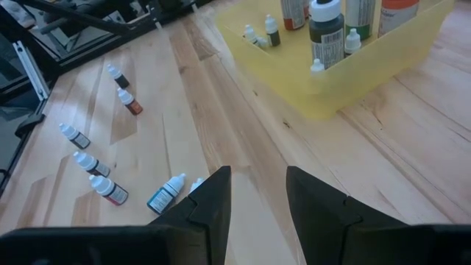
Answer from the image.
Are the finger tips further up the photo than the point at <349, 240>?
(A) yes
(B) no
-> (A) yes
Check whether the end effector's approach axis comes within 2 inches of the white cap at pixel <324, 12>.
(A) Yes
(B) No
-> (B) No
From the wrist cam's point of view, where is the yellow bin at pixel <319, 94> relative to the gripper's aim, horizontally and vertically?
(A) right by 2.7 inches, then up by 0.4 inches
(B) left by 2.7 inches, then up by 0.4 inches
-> (A) right by 2.7 inches, then up by 0.4 inches
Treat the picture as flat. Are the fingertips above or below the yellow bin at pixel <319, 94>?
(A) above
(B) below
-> (B) below
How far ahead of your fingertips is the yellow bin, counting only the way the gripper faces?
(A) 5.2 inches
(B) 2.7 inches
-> (A) 5.2 inches
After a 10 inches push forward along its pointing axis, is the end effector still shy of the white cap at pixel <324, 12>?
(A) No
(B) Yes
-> (A) No
